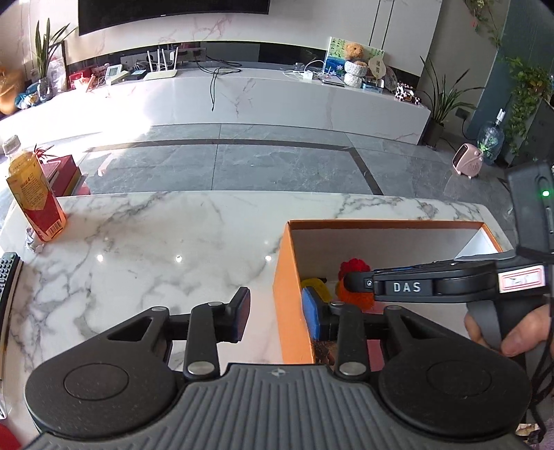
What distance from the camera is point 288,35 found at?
1.251 meters

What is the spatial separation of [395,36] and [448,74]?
583 millimetres

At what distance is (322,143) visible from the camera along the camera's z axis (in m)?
1.405

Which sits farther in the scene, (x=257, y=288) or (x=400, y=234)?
(x=257, y=288)

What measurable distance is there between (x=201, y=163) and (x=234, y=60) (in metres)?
0.833

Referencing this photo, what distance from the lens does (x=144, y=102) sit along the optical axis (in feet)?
4.031

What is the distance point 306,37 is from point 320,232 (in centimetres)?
158.8

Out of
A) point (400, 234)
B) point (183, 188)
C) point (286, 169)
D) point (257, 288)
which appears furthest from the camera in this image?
point (286, 169)

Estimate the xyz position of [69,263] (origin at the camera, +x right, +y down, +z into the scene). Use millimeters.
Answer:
(-302, 47, 285)

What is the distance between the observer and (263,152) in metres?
1.259

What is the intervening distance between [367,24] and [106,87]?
1.666 m

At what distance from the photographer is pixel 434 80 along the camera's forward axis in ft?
4.661

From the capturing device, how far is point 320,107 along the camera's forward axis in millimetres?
1418

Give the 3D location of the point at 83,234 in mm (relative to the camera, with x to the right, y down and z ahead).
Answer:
(-303, 5, 323)

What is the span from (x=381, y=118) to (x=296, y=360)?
1690mm

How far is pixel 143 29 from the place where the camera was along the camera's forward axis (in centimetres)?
106.0

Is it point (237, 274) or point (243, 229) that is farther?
point (243, 229)

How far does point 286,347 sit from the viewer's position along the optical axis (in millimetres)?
229

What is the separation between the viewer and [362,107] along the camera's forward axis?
1431 mm

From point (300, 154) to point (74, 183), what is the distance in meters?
1.039

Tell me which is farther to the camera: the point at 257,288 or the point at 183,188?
the point at 183,188

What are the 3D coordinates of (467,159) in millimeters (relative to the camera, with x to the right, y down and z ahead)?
(1345, -505, 1412)

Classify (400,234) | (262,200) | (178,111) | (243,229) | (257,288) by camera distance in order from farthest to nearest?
1. (178,111)
2. (262,200)
3. (243,229)
4. (257,288)
5. (400,234)
